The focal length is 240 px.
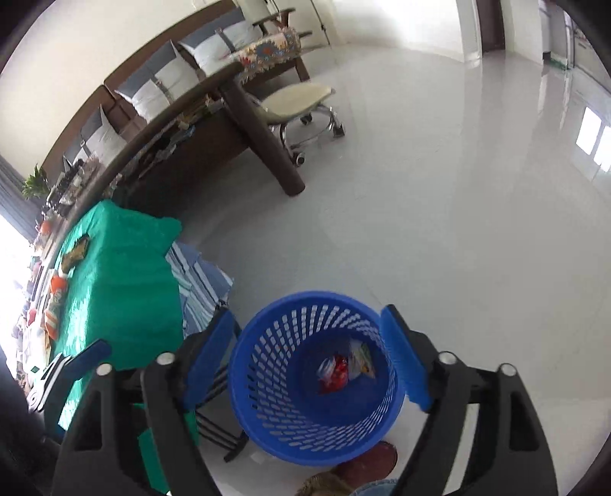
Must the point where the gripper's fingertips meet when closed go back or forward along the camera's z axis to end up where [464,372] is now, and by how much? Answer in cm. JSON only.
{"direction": "back", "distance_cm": 7.0}

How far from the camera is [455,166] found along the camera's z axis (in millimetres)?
631

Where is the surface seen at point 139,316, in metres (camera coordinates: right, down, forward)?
(-0.181, 0.069, 0.205)

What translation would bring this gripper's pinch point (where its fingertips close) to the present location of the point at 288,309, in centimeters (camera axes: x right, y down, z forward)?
(-2.7, 5.0, 22.5)

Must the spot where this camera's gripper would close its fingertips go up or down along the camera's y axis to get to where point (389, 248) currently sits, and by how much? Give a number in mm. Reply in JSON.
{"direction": "up", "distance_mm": 48}

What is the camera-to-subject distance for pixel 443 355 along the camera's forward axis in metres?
0.07

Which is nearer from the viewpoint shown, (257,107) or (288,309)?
(288,309)

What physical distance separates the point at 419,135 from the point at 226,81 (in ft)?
2.32

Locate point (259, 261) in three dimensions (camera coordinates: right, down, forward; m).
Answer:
(-0.138, 0.025, 0.708)

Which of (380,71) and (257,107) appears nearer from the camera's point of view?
(257,107)

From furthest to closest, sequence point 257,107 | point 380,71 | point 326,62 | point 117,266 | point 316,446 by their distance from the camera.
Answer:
point 326,62 → point 380,71 → point 257,107 → point 316,446 → point 117,266

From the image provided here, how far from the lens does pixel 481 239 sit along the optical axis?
50.3cm

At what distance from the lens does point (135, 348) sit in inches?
7.53

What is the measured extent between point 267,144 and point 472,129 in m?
0.82

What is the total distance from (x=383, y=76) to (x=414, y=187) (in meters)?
1.00

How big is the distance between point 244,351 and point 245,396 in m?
0.07

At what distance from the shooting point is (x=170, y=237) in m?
0.41

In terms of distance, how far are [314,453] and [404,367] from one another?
27.2cm

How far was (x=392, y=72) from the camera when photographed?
1087mm

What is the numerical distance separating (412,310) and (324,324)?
22.7cm

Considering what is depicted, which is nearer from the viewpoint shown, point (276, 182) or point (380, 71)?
point (276, 182)

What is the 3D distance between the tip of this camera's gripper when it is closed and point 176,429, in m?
0.10

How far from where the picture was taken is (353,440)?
248 mm

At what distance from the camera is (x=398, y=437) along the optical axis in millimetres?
366

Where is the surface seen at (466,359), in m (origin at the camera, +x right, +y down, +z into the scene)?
(0.362, 0.240, 0.396)

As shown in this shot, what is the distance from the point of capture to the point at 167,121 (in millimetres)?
423

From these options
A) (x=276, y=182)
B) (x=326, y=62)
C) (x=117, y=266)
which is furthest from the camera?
(x=326, y=62)
